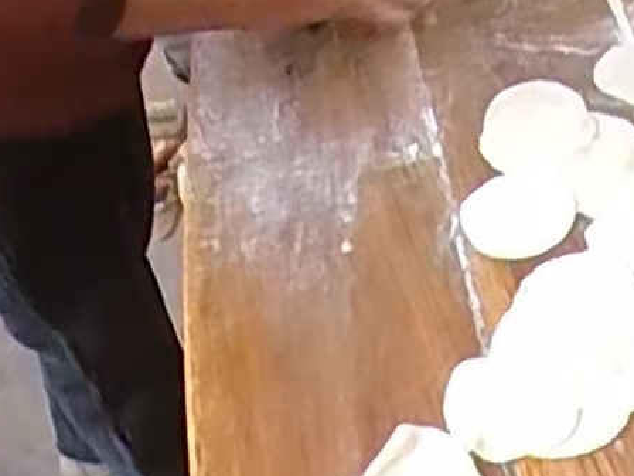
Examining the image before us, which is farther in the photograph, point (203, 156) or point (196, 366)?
point (203, 156)

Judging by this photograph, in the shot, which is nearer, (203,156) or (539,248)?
(539,248)

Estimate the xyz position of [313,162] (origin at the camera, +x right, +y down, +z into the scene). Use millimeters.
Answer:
(-2, -53, 800)

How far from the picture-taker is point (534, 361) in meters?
0.630

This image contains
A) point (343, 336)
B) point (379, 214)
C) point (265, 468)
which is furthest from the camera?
point (379, 214)

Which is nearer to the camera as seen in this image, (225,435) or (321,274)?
(225,435)

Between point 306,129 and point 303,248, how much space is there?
131 mm

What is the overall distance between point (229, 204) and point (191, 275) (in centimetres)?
6.4

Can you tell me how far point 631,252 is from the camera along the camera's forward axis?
27.05 inches

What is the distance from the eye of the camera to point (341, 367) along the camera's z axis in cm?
65.3

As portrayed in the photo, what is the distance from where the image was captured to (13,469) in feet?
5.338

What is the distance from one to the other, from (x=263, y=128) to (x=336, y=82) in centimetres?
7.2

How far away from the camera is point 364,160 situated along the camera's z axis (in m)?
0.793

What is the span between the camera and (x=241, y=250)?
0.744m

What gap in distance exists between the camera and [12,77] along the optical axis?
958 millimetres

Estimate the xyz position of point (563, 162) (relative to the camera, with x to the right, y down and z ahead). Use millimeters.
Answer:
(168, -52, 755)

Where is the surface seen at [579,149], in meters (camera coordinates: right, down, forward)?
(0.180, -0.061, 0.762)

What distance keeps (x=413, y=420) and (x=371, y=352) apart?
5.9 cm

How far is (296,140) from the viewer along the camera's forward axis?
826 millimetres

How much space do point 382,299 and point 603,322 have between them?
135mm

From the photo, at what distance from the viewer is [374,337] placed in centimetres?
66.6

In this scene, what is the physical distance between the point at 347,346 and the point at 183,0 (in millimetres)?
320

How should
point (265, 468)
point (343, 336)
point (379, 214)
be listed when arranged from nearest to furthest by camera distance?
point (265, 468), point (343, 336), point (379, 214)
